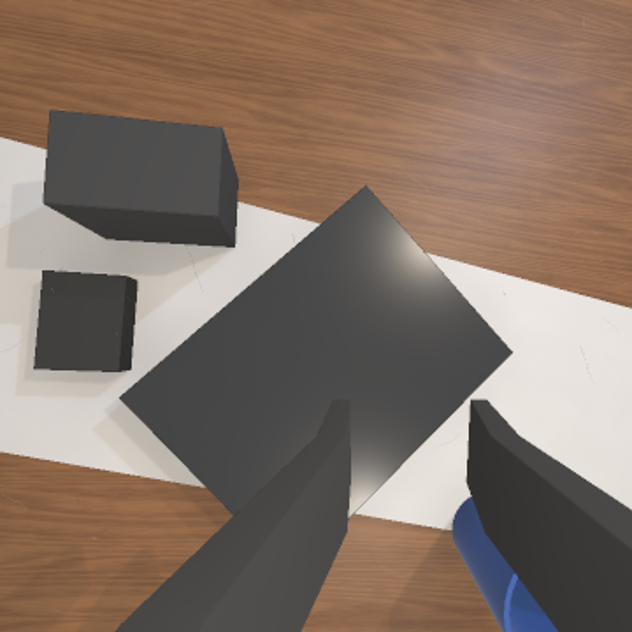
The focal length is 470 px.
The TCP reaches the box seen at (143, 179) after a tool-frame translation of 5.1 inches left, 2.9 inches up and 5.9 inches forward.
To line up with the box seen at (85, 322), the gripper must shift left.
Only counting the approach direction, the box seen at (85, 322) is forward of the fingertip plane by 7.1 inches.
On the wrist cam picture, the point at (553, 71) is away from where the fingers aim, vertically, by 6.8 inches up.
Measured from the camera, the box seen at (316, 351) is 12.3 inches away.
